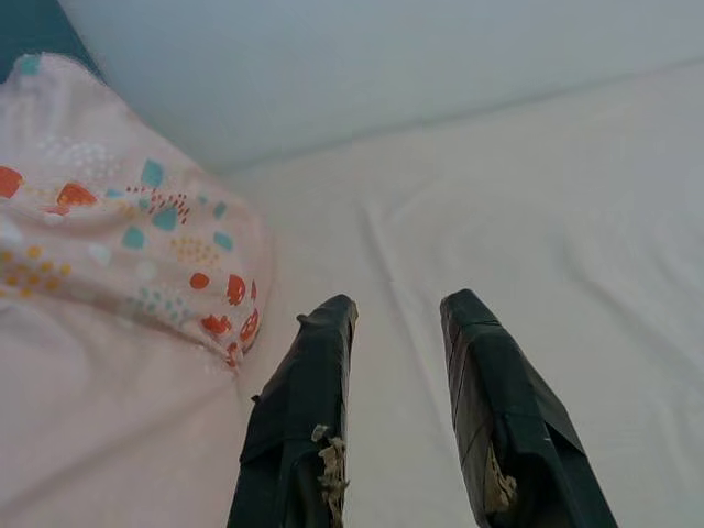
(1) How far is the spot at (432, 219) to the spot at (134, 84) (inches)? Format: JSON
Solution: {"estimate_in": 21.8}
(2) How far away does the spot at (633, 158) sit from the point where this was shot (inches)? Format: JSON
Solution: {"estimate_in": 22.9}
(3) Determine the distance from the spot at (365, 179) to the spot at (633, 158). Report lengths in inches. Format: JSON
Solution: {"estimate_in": 14.7}
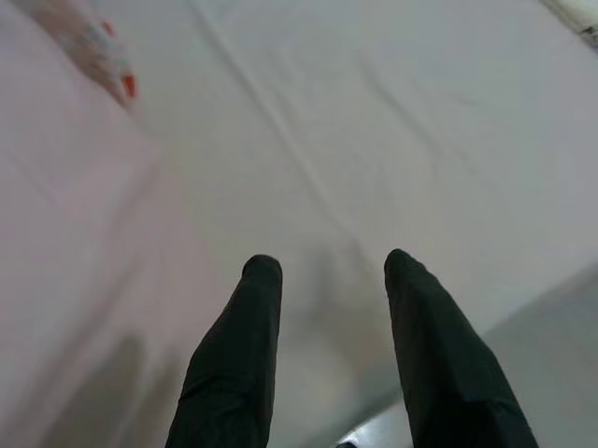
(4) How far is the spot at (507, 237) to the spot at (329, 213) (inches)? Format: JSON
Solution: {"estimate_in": 9.5}
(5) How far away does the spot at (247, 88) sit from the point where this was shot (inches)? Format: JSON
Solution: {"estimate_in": 20.1}
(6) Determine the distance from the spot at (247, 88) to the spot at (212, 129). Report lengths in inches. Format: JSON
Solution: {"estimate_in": 3.5}
